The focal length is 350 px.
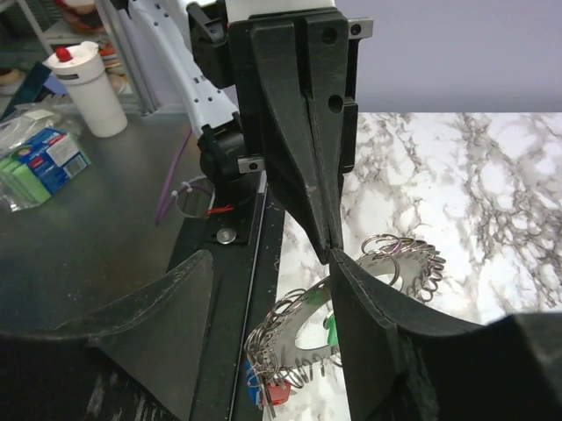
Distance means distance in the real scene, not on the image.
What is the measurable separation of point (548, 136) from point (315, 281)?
0.542 meters

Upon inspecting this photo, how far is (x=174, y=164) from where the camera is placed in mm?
648

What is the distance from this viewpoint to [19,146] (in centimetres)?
59.3

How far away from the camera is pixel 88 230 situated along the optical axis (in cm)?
56.0

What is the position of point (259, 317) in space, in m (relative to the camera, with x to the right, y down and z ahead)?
(-0.031, 0.137, 0.451)

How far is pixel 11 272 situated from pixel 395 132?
69.9 cm

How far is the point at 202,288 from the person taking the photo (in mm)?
128

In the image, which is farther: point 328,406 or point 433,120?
point 433,120

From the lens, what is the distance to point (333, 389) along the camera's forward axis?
0.387 m

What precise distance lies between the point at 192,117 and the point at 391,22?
41.9 cm

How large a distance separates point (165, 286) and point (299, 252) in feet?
1.359

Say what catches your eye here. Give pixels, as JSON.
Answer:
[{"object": "blue key", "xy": [255, 384]}, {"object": "red key", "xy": [284, 393]}, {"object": "keyring", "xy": [303, 320]}, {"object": "green key", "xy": [330, 331]}]

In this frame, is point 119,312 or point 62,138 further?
point 62,138

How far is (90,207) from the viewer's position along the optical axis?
1.945 ft

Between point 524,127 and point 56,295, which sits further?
point 524,127

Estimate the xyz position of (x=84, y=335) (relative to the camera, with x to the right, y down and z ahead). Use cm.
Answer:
(-3.7, 2.3, 6.3)

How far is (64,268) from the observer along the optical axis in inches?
20.23

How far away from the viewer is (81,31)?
1972 millimetres
